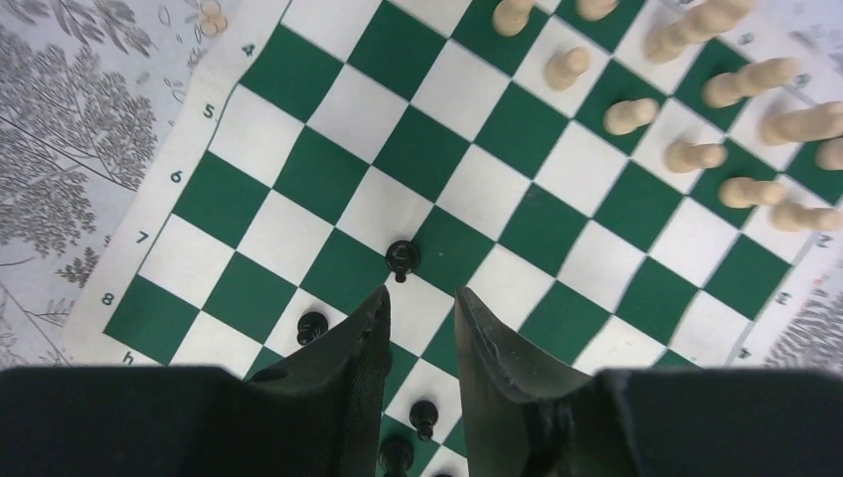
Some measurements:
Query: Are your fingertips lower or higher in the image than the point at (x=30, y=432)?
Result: Higher.
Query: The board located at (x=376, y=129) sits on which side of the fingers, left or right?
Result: Left.
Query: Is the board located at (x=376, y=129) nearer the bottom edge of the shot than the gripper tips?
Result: No.
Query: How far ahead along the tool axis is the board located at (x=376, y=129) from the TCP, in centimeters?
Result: ~10.0 centimeters.
